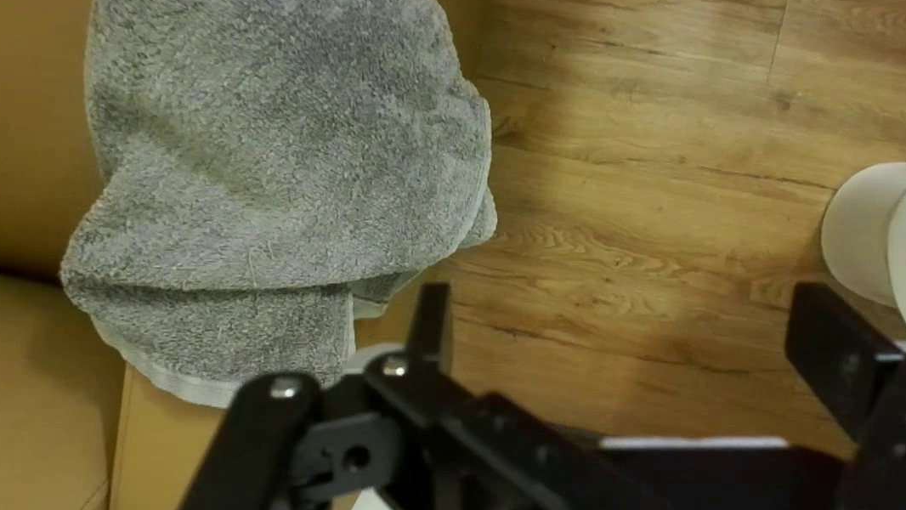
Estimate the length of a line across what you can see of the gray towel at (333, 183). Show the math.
Actual span ≈ 22.9 cm
Opposite edges: (98, 157), (492, 202)
Span in the image = sqrt((492 - 98)^2 + (202 - 157)^2) = 397 px
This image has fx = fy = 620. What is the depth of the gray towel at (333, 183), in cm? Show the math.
Depth = focal length * actual span / span in the image = 620 * 22.9 / 397 = 35.8 cm
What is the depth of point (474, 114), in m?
0.406
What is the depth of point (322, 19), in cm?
32.2
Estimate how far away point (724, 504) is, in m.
0.084
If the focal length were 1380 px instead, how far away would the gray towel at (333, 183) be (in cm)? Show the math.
Depth = focal length * actual span / span in the image = 1380 * 22.9 / 397 = 79.6 cm
